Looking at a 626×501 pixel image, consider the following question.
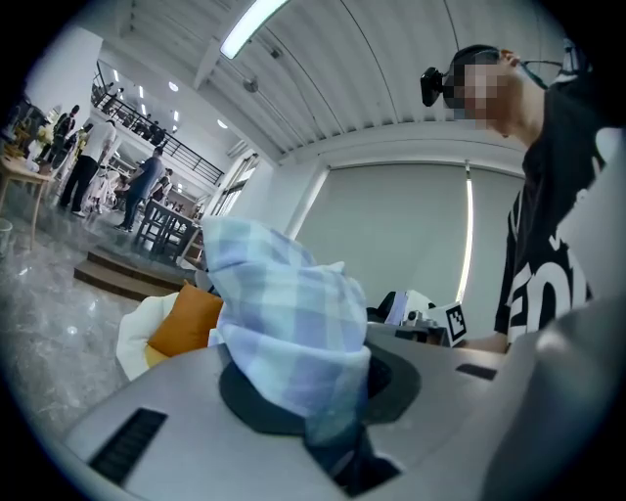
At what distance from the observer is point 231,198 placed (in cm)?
487.5

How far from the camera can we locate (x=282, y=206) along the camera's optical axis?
2009 mm

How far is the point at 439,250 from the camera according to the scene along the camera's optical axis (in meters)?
1.014

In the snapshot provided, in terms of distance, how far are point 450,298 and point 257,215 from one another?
264.8 cm

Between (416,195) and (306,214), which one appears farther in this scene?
(306,214)

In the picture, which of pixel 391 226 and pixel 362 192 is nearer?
pixel 391 226

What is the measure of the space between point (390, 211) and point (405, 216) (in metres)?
0.156

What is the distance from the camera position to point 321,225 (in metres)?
1.753

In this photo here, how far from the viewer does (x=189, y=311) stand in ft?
2.436

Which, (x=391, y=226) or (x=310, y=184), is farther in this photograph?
(x=310, y=184)

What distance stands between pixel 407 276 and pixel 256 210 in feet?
7.852

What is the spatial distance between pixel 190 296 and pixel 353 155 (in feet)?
7.667

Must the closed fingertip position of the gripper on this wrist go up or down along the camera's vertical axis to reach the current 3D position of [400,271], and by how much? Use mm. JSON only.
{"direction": "down", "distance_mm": 126}

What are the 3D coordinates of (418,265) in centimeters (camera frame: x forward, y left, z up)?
(107.4, -84.6, -12.8)

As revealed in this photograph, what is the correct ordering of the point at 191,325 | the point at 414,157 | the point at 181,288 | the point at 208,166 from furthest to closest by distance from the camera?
the point at 208,166, the point at 181,288, the point at 414,157, the point at 191,325

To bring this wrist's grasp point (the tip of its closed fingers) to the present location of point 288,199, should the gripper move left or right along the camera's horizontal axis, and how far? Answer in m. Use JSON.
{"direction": "left", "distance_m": 0.397}

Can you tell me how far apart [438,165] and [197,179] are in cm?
862.2

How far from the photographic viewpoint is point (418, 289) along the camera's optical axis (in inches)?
39.77

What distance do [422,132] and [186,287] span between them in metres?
2.591

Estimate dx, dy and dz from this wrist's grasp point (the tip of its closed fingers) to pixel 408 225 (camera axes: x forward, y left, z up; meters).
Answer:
(1.118, -0.850, 0.283)

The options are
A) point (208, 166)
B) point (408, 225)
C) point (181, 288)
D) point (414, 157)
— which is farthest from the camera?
point (208, 166)

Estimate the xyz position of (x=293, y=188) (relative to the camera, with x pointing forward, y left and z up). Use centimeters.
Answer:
(202.6, 31.4, 89.6)

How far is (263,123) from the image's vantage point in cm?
194.3

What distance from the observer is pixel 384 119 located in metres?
1.306

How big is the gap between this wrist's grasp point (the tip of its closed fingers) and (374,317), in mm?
872

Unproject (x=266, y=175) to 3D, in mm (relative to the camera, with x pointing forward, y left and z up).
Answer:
(2783, 1017, 1547)

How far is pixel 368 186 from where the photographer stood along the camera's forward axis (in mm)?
1615
